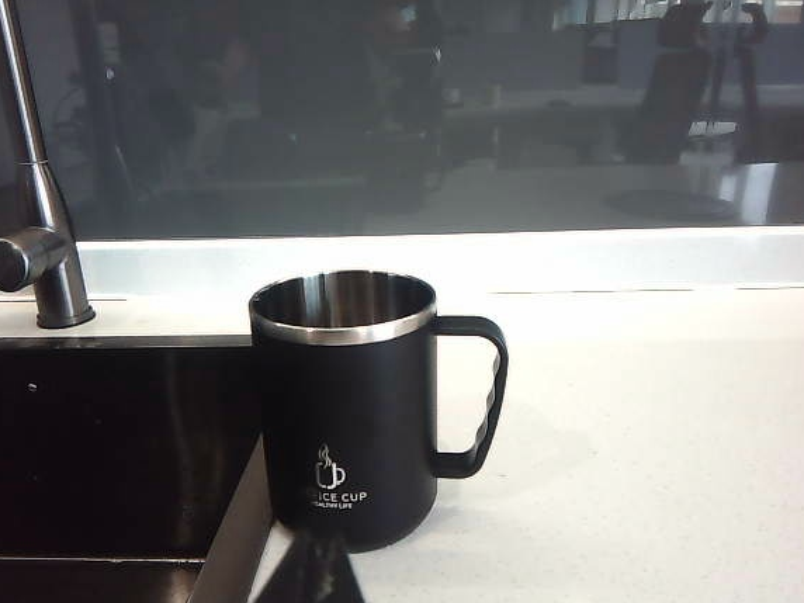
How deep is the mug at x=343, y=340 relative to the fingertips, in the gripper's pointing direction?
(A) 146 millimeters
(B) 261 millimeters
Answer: A
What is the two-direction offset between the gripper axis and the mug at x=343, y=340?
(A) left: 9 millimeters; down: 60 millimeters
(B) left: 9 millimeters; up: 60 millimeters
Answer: A
